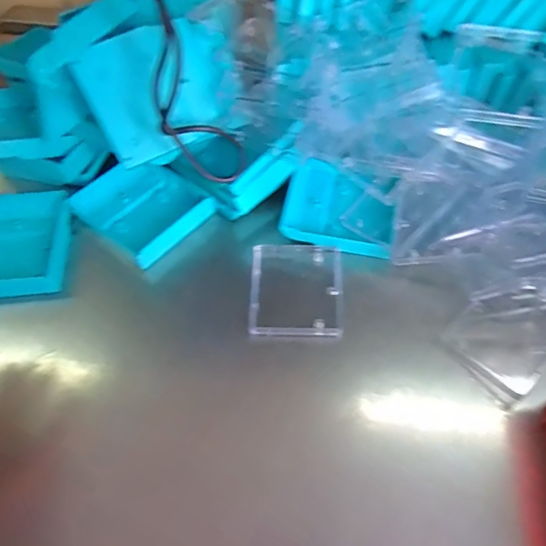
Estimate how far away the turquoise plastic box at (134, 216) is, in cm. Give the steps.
Edges: (100, 240), (179, 175)
Actual size ≈ 11.0 cm
Size in the image = √((179 - 100)² + (240 - 175)²) = 102 px
Focal length ≈ 450 px
Distance from the camera = focal length · actual size / size in the image = 450 · 11.0 / 102 = 48.5 cm
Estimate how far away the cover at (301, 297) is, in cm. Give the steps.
Edges: (249, 293), (343, 293)
Actual size ≈ 9.3 cm
Size in the image = 343 - 249 = 94 px
Distance from the camera = focal length · actual size / size in the image = 450 · 9.3 / 94 = 44.5 cm
